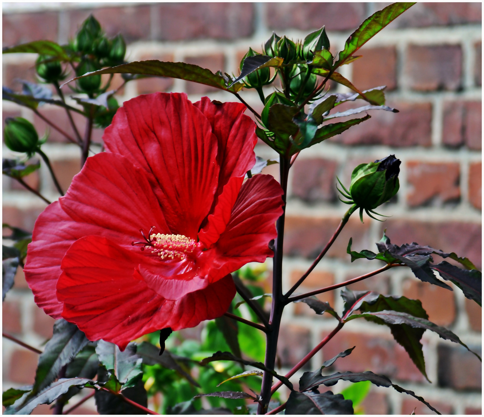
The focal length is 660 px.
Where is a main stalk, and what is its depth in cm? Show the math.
Position in the image: (276, 295)
Endpoints: (264, 413), (286, 157)
Size in pixels = √((286 - 264)² + (413 - 157)²) = 257 px
Real size ≈ 18.4 cm
Distance from the camera = focal length · real size / size in pixels = 660 · 18.4 / 257 = 47.3 cm
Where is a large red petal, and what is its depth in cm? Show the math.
Position in the image: (127, 294)
Endpoints: (58, 280), (221, 314)
Size in pixels = √((221 - 58)² + (314 - 280)²) = 167 px
Real size ≈ 10.7 cm
Distance from the camera = focal length · real size / size in pixels = 660 · 10.7 / 167 = 42.3 cm
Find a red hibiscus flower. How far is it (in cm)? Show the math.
Position in the image: (156, 221)
Endpoints: (65, 317), (251, 120)
Size in pixels = √((251 - 65)² + (317 - 120)²) = 271 px
Real size ≈ 18.7 cm
Distance from the camera = focal length · real size / size in pixels = 660 · 18.7 / 271 = 45.5 cm
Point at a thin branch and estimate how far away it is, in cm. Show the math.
Position in the image: (342, 283)
Endpoints: (287, 302), (400, 265)
Size in pixels = √((400 - 287)² + (302 - 265)²) = 119 px
Real size ≈ 8.6 cm
Distance from the camera = focal length · real size / size in pixels = 660 · 8.6 / 119 = 47.7 cm
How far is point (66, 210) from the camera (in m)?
0.454
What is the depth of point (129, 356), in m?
0.515
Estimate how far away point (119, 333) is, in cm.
41.4
